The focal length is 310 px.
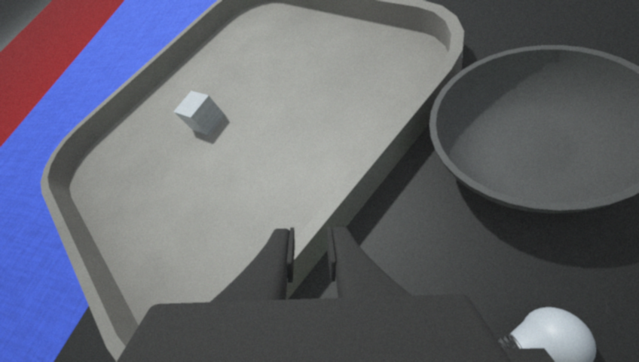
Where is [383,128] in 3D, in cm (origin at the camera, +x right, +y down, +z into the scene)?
(4.1, -3.3, 19.6)

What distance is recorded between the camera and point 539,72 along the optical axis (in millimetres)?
163

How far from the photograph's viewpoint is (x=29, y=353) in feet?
0.674

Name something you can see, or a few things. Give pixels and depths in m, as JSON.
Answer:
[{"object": "bowl", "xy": [542, 128], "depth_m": 0.161}, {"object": "tray", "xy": [262, 160], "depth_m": 0.217}, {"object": "block", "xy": [200, 112], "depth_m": 0.238}, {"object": "bulb", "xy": [554, 335], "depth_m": 0.106}]

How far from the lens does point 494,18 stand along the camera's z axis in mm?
217

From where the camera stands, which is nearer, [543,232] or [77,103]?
[543,232]

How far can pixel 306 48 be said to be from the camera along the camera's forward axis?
0.267 m

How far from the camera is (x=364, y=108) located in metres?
0.210

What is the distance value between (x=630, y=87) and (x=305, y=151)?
165mm

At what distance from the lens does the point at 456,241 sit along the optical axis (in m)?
0.151

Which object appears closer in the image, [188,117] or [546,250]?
[546,250]

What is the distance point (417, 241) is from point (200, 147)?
18.0 centimetres

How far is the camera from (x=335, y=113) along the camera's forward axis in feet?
0.712

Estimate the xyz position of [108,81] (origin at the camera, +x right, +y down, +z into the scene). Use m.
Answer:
(-0.256, -0.121, 0.375)

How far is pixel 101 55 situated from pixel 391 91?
0.422 m

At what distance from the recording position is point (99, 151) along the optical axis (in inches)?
11.55

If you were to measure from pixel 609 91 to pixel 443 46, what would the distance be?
0.100 m

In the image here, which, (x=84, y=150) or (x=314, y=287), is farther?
(x=84, y=150)
